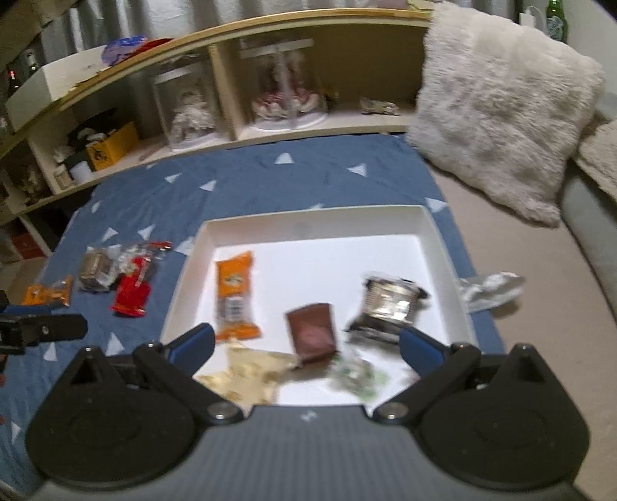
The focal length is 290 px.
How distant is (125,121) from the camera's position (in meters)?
0.795

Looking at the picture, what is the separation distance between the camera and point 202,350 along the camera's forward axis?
11.4cm

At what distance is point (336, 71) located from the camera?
28.95 inches

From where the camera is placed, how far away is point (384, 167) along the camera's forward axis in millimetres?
517

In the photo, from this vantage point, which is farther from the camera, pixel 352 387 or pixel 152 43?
pixel 152 43

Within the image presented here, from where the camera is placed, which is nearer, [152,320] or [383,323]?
[383,323]

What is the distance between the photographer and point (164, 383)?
0.215 ft

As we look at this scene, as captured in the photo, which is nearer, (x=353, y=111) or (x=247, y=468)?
(x=247, y=468)

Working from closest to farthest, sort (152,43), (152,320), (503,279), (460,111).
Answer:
(503,279), (152,320), (460,111), (152,43)

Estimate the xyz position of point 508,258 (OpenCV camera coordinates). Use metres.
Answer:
(0.319, -0.004, 0.379)

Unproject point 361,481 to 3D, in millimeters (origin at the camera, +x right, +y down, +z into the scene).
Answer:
(9, 37, 37)

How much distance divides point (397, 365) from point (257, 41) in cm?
69.8

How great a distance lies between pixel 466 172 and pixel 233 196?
44.3 cm

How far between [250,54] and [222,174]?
299mm

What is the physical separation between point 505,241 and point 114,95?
125.9 centimetres

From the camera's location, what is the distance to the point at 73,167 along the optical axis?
2.227 ft

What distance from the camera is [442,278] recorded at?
0.324 meters

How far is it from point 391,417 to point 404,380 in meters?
0.253

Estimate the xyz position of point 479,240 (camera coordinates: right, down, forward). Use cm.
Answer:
(27.7, -3.4, 40.9)

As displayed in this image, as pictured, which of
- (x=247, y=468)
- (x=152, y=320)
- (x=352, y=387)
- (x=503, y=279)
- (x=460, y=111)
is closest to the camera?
(x=247, y=468)

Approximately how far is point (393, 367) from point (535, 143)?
0.438 metres

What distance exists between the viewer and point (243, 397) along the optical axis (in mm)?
247

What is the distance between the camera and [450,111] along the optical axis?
1.420 ft
